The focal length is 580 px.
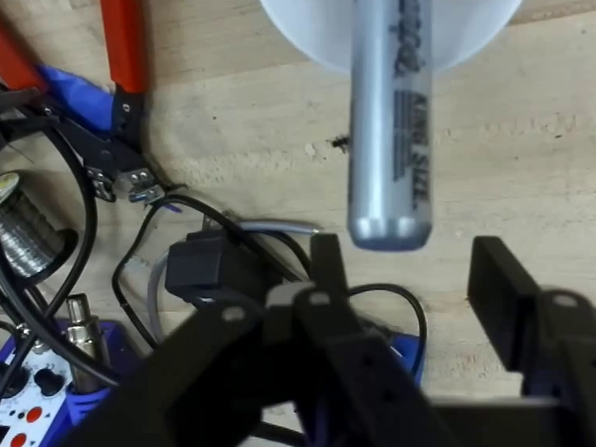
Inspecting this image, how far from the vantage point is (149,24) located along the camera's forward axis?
270 millimetres

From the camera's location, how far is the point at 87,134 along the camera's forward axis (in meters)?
0.314

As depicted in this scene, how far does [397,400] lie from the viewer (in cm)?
8.8

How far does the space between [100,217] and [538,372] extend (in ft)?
1.046

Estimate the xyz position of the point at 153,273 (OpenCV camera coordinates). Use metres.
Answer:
(-0.102, 0.035, 0.408)

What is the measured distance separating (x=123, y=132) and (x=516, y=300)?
0.777ft

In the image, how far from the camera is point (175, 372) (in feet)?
0.331

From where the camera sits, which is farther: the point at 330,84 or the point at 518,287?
the point at 330,84

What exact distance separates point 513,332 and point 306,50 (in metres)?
0.095

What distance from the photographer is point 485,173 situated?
0.279 m

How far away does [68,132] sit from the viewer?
31.8cm

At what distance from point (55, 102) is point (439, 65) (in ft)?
0.738

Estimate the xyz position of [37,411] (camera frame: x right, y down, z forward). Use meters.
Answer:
(-0.191, 0.138, 0.429)

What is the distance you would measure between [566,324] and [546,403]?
2.3cm

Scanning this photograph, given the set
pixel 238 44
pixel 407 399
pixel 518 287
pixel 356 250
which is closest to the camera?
pixel 407 399

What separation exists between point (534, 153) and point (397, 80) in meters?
0.167

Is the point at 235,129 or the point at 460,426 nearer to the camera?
the point at 460,426

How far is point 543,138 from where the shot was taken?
25.8cm

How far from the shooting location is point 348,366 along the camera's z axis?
9.5 centimetres

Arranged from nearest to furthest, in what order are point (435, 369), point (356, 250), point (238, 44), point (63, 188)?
point (238, 44) < point (356, 250) < point (63, 188) < point (435, 369)

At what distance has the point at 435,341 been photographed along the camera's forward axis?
38.5cm

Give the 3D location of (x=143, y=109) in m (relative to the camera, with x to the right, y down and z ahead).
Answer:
(-0.082, -0.060, 0.306)

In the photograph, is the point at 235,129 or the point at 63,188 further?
the point at 63,188
